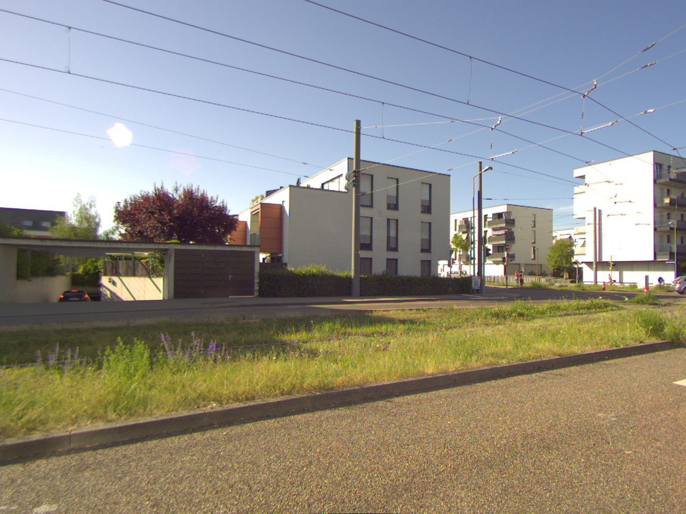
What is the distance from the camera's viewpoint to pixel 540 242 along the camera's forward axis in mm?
77716

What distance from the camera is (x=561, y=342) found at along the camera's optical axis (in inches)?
277

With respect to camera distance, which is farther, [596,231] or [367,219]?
[596,231]

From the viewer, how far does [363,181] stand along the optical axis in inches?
1185

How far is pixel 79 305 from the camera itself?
16.3 meters

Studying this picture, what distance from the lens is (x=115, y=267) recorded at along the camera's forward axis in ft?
95.6

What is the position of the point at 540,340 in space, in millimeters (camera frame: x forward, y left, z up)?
(7098, -3396, -1385)

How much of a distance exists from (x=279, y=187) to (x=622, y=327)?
23.3 m

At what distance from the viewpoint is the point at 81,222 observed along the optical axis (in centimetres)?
5344

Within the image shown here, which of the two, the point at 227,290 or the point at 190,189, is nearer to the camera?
the point at 227,290

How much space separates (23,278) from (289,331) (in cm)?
1953

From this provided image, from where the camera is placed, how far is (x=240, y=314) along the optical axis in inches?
506

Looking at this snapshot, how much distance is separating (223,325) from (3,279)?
14186 mm

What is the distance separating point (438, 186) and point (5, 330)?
28797 millimetres

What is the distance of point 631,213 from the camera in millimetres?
52983

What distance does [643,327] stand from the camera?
8218mm

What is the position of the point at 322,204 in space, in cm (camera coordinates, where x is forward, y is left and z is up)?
(2820, 138, 332)

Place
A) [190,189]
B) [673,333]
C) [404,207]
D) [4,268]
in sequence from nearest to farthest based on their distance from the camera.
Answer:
[673,333] → [4,268] → [190,189] → [404,207]

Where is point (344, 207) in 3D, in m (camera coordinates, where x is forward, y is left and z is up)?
(29.03, -0.14, 3.26)

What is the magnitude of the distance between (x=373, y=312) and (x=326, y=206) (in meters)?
15.8

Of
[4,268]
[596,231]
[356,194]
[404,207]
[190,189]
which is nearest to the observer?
[4,268]

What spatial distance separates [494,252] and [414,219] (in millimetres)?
47624
